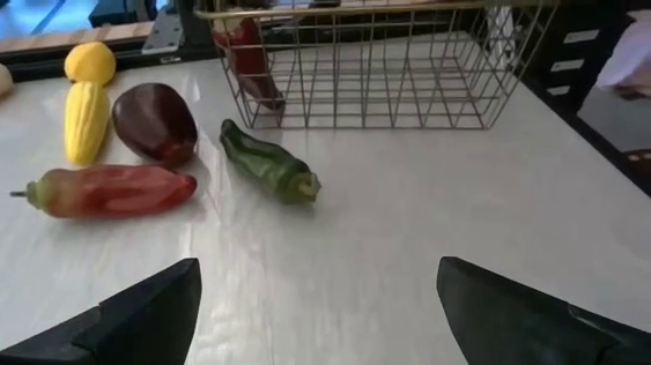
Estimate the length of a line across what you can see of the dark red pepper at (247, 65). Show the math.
Physical span ~ 3.2 cm
Edge pixels: (232, 71), (266, 59)
Span in the image = sqrt((266 - 232)**2 + (71 - 59)**2) = 36 px
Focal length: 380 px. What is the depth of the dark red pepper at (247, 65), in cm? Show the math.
Distance from the camera = focal length * physical span / span in the image = 380 * 3.2 / 36 = 33.8 cm
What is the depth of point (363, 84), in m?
0.429
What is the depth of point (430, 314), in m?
0.231
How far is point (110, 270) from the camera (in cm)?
27.4
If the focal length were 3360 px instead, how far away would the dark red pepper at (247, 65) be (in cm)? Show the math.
Distance from the camera = focal length * physical span / span in the image = 3360 * 3.2 / 36 = 298.7 cm
